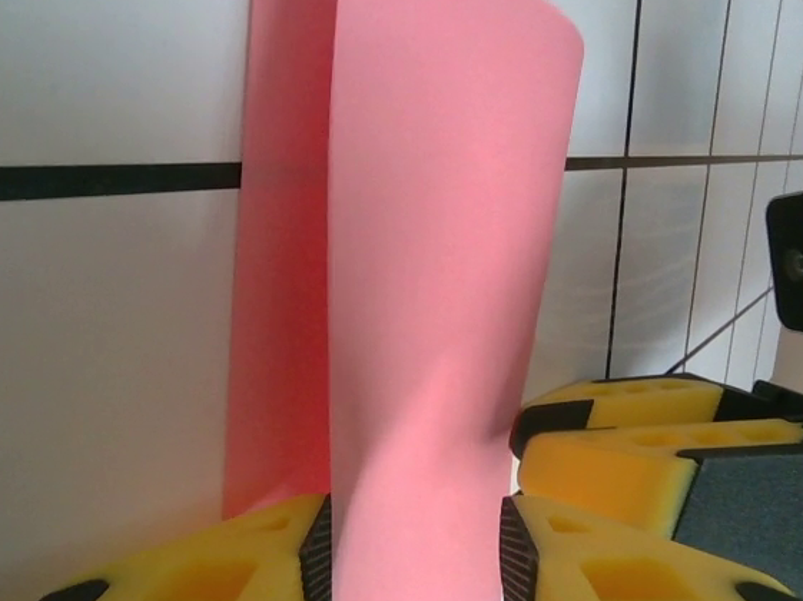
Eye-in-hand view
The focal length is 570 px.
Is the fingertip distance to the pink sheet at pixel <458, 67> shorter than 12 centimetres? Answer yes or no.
Yes
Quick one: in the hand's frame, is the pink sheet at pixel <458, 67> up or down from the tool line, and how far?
Up 6.6 centimetres
